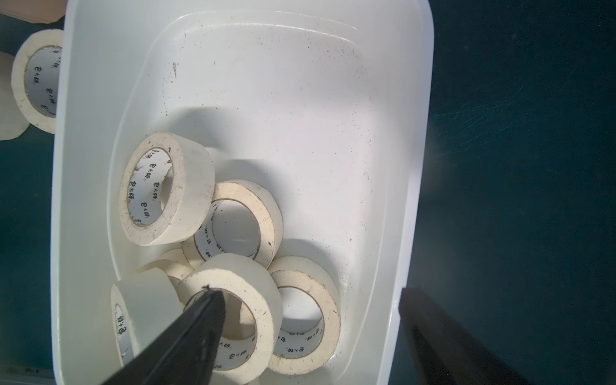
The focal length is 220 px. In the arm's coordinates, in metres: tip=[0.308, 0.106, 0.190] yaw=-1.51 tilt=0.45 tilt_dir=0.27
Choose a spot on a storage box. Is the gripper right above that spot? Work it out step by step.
Storage box: at (266, 100)
Spot straight below the gripper: (321, 226)
Gap right in the picture: about -0.069 m
Gap up in the picture: about 0.146 m
Picture right, in the arm's axes = (cos(yaw), sin(yaw)) = (cos(-1.51), sin(-1.51)) = (0.061, -0.998)
Picture up, in the arm's axes = (-sin(yaw), cos(yaw)) = (0.998, 0.061)
Move = gap right * picture right + gap up * picture up = -0.069 * (0.061, -0.998) + 0.146 * (0.998, 0.061) = (0.141, 0.078) m
Goal = tip + move = (0.308, 0.106) + (0.141, 0.078) = (0.449, 0.184) m
Length of the move = sqrt(0.141^2 + 0.078^2) = 0.161 m
Lined up (within 0.02 m)? 0.161 >= 0.02, so no
